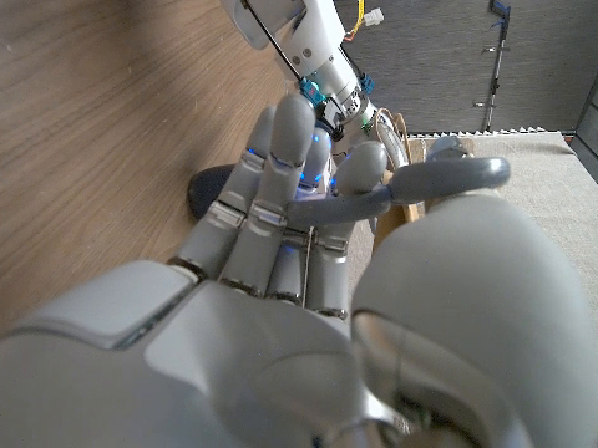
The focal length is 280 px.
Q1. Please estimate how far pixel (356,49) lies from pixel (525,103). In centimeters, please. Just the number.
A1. 117.6

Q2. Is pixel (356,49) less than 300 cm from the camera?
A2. yes

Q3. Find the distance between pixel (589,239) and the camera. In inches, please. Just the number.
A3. 23.3

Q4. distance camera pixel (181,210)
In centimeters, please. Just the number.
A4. 35.7

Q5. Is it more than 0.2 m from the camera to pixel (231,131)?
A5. yes

